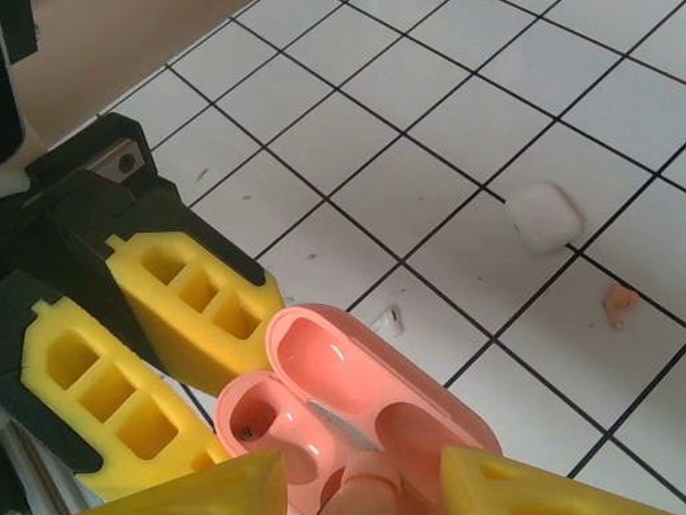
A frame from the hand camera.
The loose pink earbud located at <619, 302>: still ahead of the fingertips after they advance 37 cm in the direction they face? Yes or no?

No

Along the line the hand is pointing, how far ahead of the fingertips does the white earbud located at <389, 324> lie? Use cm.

29.3

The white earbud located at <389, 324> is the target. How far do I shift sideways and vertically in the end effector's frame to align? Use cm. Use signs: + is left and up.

(-2.7, -14.6)

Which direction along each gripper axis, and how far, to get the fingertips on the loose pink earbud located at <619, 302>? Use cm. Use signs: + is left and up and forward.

(-19.6, -11.6, 27.5)

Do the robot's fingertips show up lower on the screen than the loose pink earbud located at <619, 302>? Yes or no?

Yes

